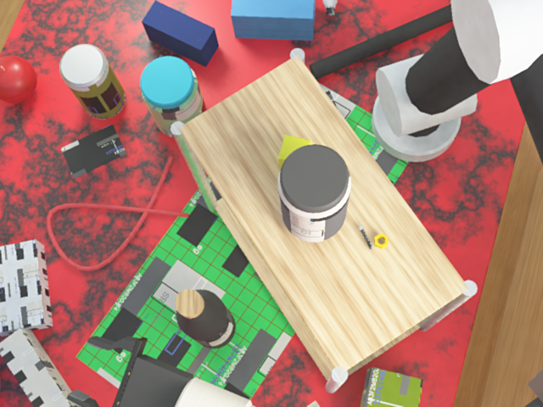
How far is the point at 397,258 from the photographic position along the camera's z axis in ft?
2.45

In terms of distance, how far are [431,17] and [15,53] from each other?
64.4cm

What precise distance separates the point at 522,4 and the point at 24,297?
755 mm

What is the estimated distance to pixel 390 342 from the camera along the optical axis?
3.324ft

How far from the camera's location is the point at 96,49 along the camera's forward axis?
103.8 centimetres

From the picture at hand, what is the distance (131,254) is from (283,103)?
398 mm

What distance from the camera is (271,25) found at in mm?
1123

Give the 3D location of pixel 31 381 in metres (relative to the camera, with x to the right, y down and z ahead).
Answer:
(-0.316, 0.235, 0.989)

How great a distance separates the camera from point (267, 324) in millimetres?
1044

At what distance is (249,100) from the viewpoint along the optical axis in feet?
2.63

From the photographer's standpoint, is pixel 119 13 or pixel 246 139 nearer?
pixel 246 139

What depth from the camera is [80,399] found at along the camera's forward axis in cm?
80.8

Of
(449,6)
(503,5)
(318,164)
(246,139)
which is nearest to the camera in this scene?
(503,5)

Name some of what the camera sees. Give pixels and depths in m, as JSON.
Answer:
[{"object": "jar", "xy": [314, 192], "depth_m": 0.646}, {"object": "can", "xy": [92, 80], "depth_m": 1.026}, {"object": "bottle", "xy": [204, 318], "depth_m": 0.870}]

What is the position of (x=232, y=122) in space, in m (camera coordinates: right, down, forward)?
(-0.042, -0.085, 0.795)

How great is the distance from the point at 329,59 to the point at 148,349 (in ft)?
1.62

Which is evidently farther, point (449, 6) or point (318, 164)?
point (449, 6)

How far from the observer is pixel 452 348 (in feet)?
3.36
